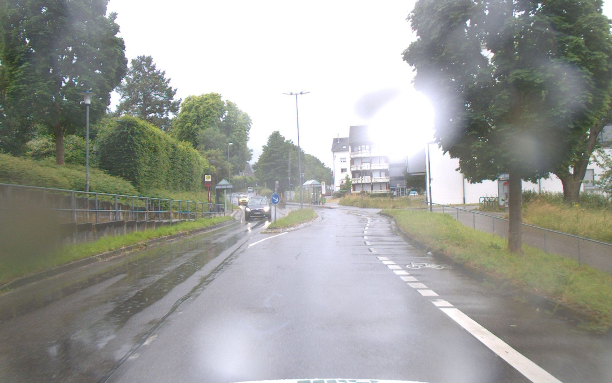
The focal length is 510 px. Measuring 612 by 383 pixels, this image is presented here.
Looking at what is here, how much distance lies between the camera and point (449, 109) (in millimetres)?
12465

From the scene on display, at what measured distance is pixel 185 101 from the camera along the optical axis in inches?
3028

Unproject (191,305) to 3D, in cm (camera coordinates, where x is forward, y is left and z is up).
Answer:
(707, 164, -153)

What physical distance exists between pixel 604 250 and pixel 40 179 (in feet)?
68.1

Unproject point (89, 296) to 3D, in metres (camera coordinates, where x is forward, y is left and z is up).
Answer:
(8.44, 3.64, -1.70)

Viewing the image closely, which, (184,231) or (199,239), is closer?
(184,231)

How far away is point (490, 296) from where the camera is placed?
8262 millimetres

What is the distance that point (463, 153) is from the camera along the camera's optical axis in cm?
1285

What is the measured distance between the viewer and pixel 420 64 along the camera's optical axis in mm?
12908

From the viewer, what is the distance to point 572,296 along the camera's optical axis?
7.03 metres

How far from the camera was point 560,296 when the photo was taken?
7273mm

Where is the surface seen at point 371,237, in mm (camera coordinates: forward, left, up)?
(18219, -2152, -1647)

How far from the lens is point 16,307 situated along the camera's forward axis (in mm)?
9600

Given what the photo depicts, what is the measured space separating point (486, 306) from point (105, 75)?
69.3 ft

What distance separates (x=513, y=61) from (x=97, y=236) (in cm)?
1278

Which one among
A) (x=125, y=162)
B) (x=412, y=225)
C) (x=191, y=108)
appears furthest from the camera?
(x=191, y=108)

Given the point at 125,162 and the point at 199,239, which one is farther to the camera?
the point at 125,162

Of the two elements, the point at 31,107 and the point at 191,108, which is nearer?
the point at 31,107

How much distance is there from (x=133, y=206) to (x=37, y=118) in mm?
5892

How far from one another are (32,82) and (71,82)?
2551mm

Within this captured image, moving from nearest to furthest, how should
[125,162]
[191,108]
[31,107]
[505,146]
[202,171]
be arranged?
[505,146]
[31,107]
[125,162]
[202,171]
[191,108]

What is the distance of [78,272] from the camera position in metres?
12.1

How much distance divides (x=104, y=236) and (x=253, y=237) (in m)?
5.25
